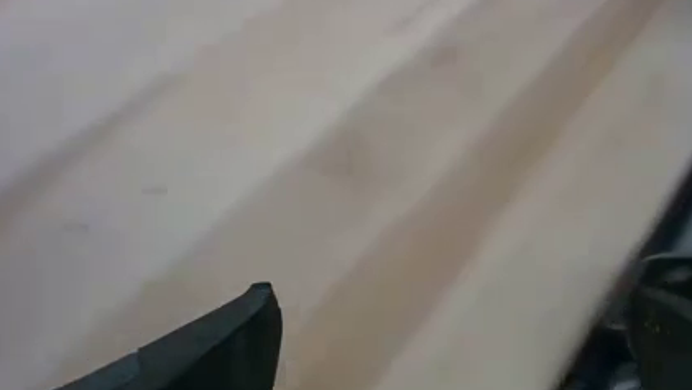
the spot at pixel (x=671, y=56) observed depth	0.287 m
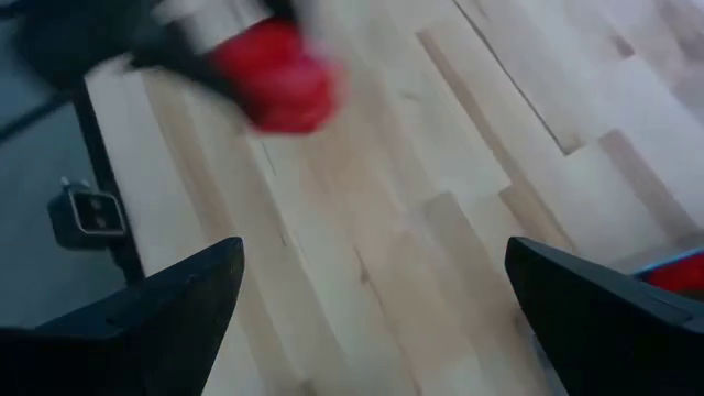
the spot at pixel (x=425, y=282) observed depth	0.278 m
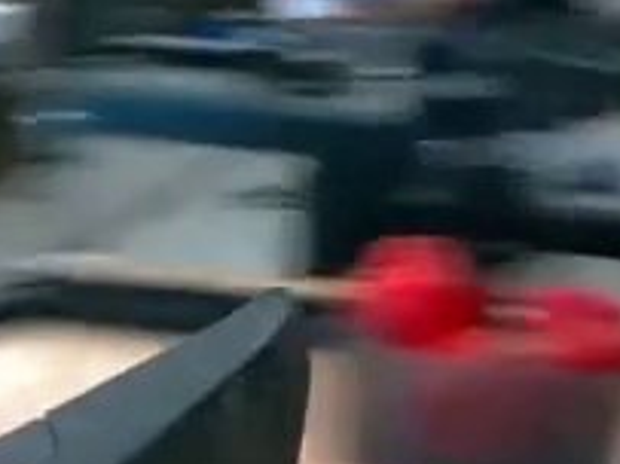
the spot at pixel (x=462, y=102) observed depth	0.572 m
